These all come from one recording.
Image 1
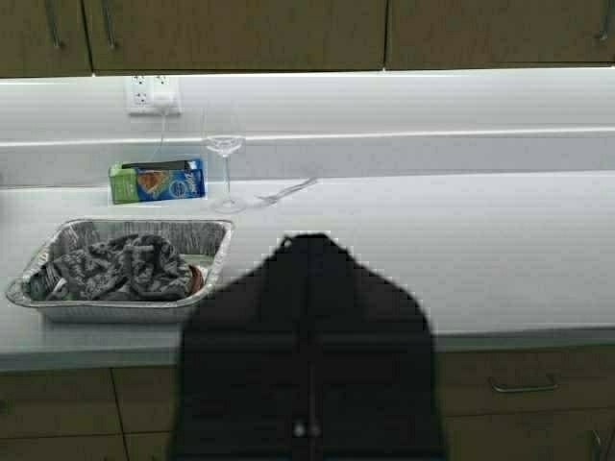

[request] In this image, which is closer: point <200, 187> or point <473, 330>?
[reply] Point <473, 330>
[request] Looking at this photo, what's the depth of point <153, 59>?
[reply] 33.5 in
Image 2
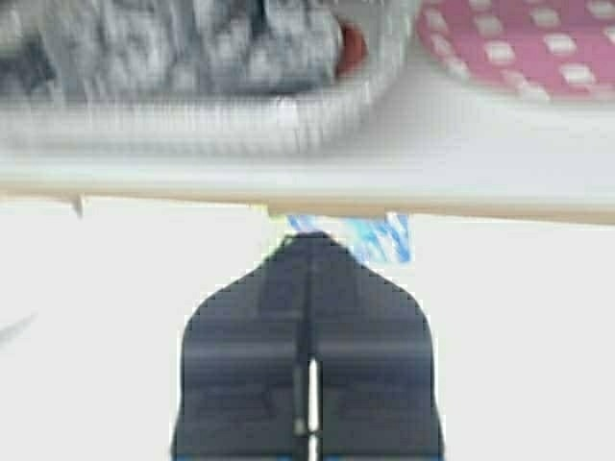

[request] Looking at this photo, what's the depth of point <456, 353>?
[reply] 22.7 in
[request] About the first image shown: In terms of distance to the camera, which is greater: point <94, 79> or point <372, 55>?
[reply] Point <94, 79>
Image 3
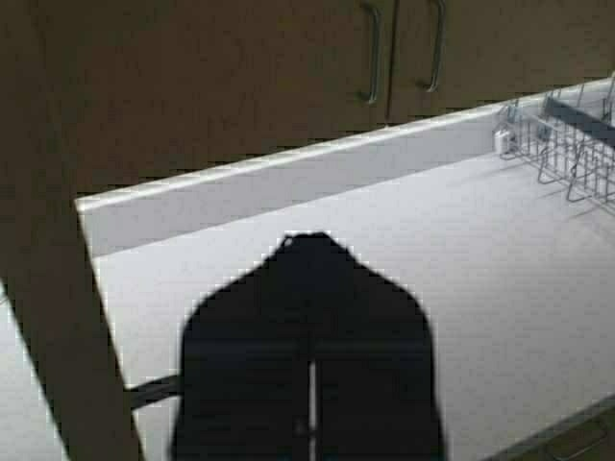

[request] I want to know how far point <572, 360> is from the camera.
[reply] 30.7 in
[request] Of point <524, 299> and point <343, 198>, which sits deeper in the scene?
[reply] Point <343, 198>
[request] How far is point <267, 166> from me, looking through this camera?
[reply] 36.8 in
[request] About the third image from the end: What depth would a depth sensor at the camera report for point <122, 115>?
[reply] 46.4 in
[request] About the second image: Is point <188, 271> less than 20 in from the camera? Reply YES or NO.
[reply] NO
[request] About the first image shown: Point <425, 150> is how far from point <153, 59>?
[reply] 23.8 in
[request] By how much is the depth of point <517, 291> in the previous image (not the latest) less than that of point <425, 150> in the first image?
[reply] 25.3 in
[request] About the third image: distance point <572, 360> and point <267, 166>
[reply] 19.8 in
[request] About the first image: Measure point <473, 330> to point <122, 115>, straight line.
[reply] 30.3 in
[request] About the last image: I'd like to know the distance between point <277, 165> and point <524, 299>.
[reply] 16.1 in
